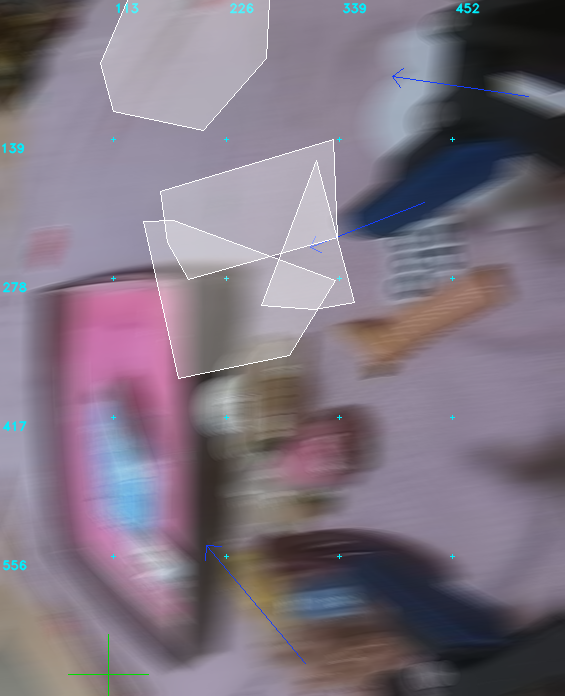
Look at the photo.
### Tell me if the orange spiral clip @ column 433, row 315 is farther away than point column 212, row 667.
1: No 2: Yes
1

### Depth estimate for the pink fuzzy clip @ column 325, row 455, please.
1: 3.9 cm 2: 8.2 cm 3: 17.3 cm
3

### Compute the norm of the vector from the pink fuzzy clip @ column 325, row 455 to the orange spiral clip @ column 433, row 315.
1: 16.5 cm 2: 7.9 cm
2

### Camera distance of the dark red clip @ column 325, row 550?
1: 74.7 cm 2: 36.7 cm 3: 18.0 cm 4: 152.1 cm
3

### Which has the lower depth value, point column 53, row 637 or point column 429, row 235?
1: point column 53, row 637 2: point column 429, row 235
2

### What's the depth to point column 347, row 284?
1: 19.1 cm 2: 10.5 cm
1

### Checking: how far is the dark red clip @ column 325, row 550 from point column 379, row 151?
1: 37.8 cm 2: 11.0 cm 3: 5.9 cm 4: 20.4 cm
4

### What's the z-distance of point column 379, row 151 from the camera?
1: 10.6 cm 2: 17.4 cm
2

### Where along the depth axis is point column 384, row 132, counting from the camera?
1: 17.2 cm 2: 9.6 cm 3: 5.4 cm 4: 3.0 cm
1

